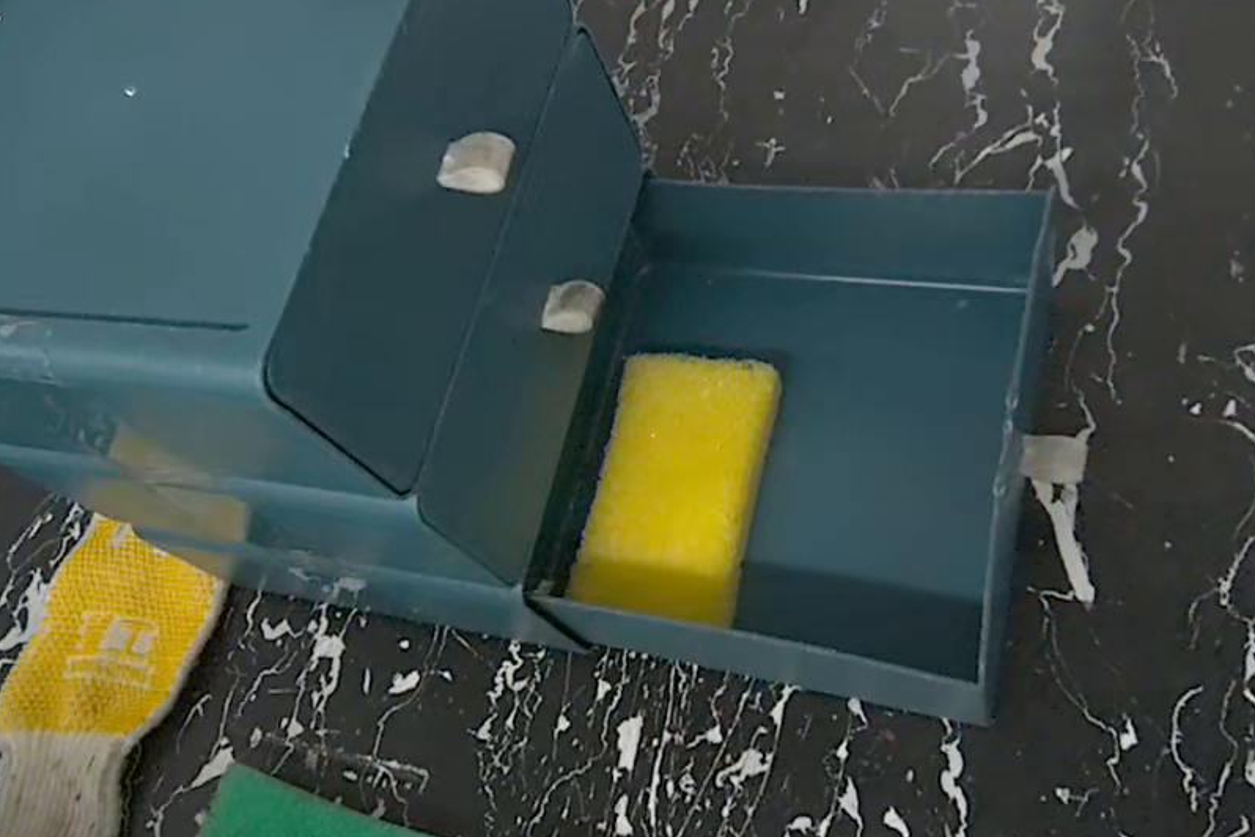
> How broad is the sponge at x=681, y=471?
2.8 inches
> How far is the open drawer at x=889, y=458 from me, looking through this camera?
17.6 inches
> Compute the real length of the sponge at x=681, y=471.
4.3 inches
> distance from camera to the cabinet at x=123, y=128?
12.8 inches
